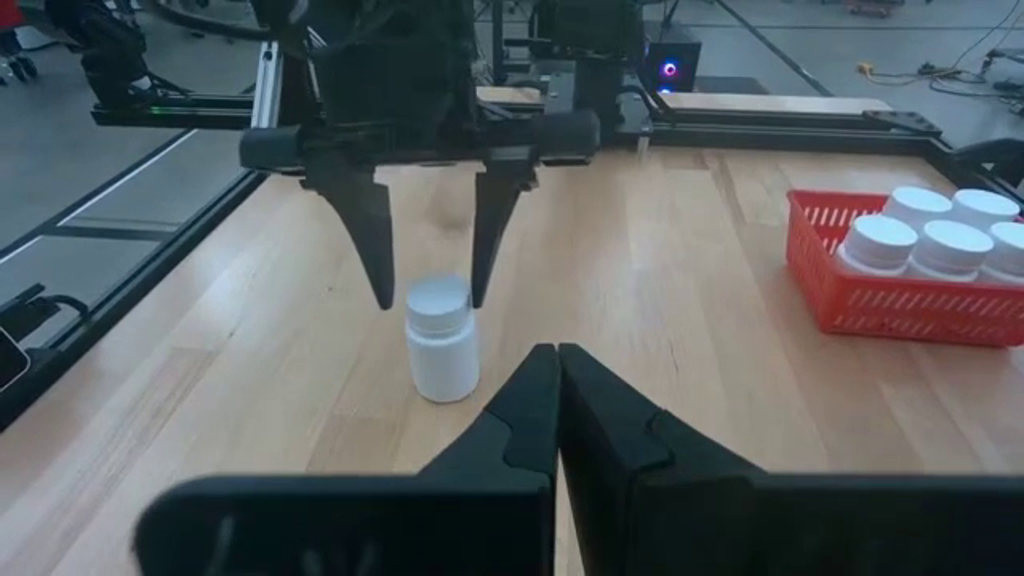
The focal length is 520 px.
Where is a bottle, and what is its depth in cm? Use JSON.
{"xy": [439, 306], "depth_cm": 28.1}
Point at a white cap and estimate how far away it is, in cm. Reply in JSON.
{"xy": [954, 247], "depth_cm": 31.1}
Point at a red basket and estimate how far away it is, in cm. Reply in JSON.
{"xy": [908, 309], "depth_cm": 33.0}
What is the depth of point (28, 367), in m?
0.322
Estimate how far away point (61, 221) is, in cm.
219.3
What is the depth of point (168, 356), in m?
0.349
